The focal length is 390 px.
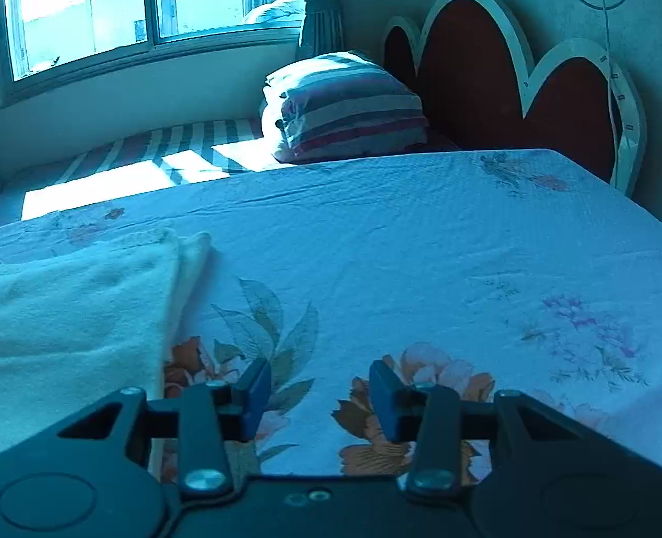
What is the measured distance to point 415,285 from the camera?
0.316 m

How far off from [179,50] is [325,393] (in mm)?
1844

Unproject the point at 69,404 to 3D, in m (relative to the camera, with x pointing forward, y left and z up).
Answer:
(0.210, 0.179, -0.091)

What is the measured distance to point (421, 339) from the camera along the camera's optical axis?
10.47 inches

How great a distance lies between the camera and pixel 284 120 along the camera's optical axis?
3.984ft

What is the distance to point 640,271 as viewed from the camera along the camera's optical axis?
32.6 cm

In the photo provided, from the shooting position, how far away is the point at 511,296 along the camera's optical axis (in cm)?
30.0

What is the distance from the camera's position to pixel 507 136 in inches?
41.41

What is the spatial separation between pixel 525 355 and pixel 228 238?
0.290m

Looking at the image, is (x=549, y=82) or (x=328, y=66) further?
(x=328, y=66)

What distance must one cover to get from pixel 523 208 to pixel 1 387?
1.850 feet

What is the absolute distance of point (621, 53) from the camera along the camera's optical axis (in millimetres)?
609

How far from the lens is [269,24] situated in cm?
167.2

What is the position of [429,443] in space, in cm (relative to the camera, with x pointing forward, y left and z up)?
(6.8, -1.9, -3.3)

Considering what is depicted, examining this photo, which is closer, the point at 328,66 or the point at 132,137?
the point at 328,66

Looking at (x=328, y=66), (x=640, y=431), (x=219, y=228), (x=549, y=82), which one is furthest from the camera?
(x=328, y=66)

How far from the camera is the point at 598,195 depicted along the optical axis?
1.573 ft

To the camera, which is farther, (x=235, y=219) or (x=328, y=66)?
(x=328, y=66)

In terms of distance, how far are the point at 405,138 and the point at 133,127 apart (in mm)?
1286

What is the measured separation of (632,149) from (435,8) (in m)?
0.942

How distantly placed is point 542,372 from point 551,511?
223mm

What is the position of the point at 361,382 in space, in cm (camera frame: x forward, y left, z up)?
(23.8, -1.9, -7.1)

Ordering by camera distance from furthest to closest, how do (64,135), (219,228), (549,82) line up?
(64,135) → (549,82) → (219,228)
